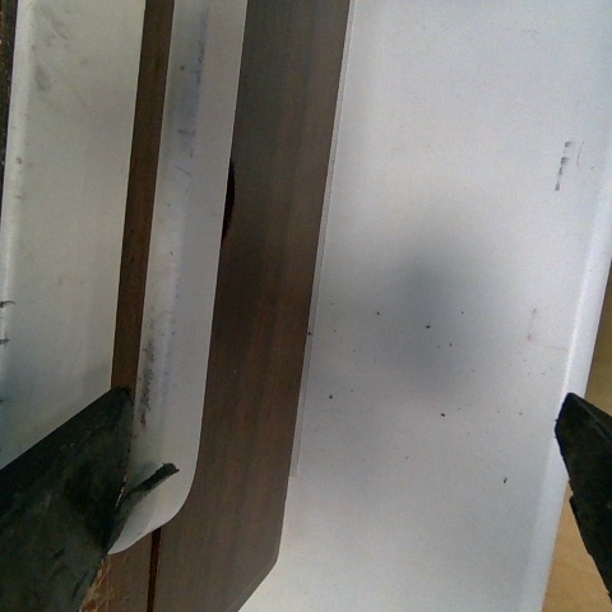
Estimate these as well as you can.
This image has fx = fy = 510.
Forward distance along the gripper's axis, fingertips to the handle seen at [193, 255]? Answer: 0.8 centimeters
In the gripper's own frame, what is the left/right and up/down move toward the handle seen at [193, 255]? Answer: left 2.9 centimeters; up 2.9 centimeters
